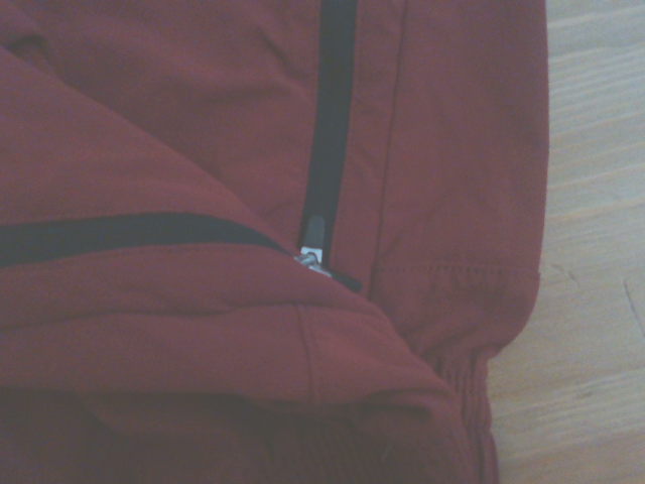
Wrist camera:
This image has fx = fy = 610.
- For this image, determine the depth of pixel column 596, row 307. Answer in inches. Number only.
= 7.1
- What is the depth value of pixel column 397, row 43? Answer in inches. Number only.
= 7.1
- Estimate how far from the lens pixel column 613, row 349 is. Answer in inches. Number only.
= 7.1
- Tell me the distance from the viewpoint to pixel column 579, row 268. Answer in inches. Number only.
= 7.1
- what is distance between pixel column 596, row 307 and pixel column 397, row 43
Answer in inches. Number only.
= 3.8
